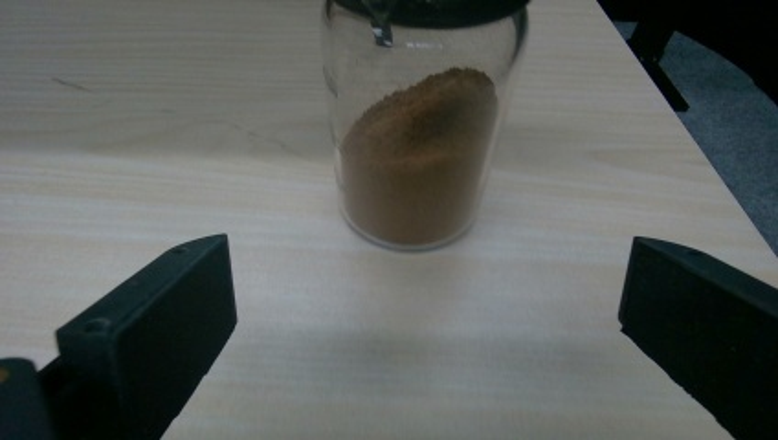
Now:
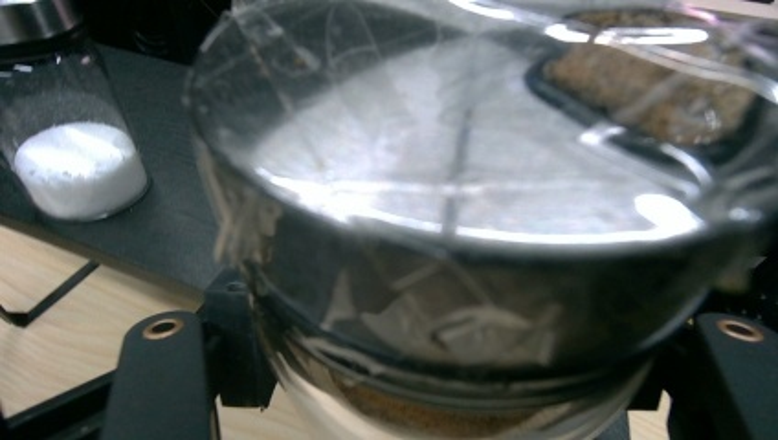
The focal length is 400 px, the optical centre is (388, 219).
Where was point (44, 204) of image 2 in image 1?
out of view
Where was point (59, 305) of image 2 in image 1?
out of view
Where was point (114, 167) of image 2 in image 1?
out of view
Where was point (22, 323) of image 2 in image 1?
out of view
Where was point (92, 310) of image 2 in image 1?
out of view
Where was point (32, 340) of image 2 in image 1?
out of view
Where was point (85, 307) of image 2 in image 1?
out of view
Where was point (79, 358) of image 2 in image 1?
out of view
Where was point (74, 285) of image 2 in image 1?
out of view
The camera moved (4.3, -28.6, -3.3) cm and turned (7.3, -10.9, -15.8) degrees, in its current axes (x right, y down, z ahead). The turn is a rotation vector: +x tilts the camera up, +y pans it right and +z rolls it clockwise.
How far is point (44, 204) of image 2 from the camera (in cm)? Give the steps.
Match in image 1: out of view, so can't triangulate
Depth ≈ 23.7 cm
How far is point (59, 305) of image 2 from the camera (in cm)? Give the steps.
Match in image 1: out of view, so can't triangulate
Depth ≈ 40.0 cm
